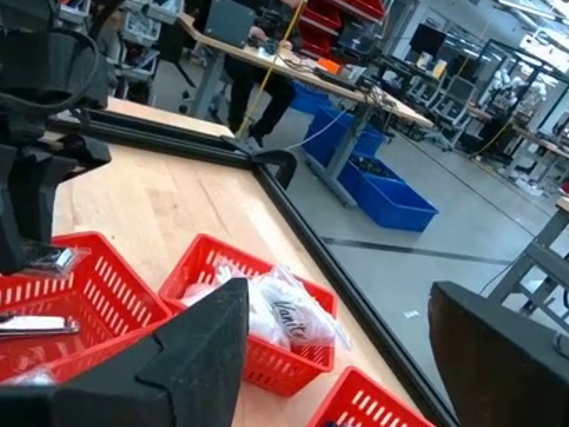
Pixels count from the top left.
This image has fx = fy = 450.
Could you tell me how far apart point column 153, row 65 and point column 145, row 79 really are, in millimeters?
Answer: 78 millimeters
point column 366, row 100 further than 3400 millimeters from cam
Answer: no
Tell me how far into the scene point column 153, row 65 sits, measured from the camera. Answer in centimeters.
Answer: Around 211.1 centimeters.
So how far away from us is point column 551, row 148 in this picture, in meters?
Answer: Around 4.804 meters.
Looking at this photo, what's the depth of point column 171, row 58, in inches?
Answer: It's 131.0 inches away.
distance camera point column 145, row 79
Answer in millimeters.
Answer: It's roughly 2097 millimeters from the lens.
